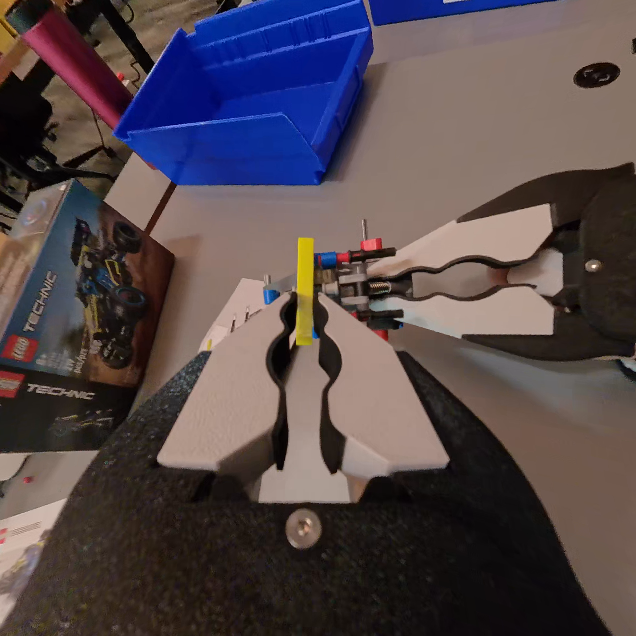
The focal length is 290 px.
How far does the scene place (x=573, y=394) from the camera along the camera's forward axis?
0.217 meters

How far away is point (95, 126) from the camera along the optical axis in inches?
98.27

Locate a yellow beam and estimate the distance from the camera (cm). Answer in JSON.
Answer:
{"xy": [305, 280], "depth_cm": 14.8}

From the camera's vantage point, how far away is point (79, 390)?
0.917 feet

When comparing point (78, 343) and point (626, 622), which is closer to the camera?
point (626, 622)

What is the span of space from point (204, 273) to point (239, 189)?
0.138 meters

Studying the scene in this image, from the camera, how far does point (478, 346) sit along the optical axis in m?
0.249

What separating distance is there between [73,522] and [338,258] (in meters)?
0.140

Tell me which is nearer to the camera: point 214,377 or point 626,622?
point 214,377

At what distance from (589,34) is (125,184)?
680 millimetres

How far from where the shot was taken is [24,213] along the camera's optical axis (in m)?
0.294

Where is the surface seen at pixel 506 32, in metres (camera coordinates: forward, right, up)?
(0.413, 0.249, 0.377)

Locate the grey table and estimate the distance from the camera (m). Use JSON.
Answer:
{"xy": [486, 136], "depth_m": 0.324}

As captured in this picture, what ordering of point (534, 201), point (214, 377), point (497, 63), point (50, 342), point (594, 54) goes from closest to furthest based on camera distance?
1. point (214, 377)
2. point (534, 201)
3. point (50, 342)
4. point (594, 54)
5. point (497, 63)

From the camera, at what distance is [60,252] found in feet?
0.895

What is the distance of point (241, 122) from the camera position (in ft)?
1.004

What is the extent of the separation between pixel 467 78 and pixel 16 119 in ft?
6.117

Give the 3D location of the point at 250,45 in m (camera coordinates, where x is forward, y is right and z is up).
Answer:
(0.435, -0.100, 0.396)

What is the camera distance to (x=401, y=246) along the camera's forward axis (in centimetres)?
30.8
